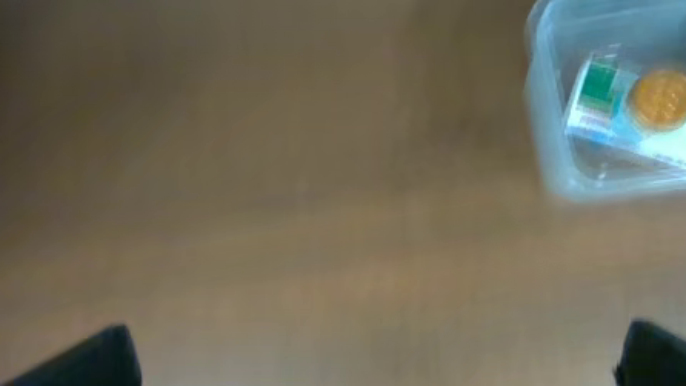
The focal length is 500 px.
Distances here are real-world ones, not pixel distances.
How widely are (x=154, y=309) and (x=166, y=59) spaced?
0.728ft

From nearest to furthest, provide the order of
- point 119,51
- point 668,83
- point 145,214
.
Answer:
point 668,83
point 145,214
point 119,51

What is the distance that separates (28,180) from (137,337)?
0.587 feet

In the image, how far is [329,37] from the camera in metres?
0.439

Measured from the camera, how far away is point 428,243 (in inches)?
15.35

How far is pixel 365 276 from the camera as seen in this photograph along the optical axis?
39.5 cm

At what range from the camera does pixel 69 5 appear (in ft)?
1.634

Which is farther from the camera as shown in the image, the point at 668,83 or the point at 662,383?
the point at 668,83

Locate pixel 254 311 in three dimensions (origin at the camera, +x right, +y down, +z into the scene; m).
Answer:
(-0.069, 0.094, 0.406)

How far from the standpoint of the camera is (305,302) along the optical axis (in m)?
0.400

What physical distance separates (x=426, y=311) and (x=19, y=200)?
37.1cm

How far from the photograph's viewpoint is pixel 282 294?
0.405 meters

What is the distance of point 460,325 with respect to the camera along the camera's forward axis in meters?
0.375

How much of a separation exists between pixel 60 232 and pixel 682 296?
50.4 cm

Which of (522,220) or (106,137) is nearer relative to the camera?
(522,220)

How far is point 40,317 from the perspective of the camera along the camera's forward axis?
1.446 ft

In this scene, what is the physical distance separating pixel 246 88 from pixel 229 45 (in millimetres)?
46

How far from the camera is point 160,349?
41.5 cm

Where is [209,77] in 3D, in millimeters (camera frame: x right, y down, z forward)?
(-118, -103, 454)

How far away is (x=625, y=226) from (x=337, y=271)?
0.735 ft

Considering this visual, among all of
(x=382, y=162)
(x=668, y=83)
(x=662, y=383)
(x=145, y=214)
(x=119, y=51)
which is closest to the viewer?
(x=662, y=383)

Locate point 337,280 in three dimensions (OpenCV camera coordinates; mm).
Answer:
(-3, 69, 399)

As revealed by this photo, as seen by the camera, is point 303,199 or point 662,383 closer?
point 662,383
